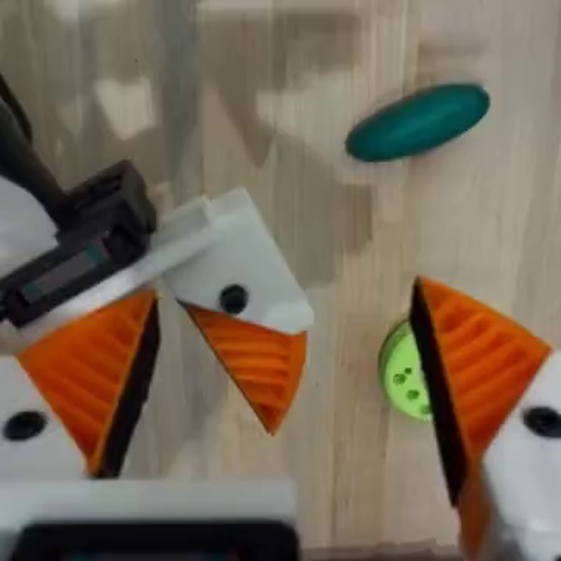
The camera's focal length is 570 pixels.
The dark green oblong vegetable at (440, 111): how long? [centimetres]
8.9 centimetres

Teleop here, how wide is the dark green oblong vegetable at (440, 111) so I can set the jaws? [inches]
1.4 inches

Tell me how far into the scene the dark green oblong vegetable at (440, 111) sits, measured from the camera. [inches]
13.5 inches

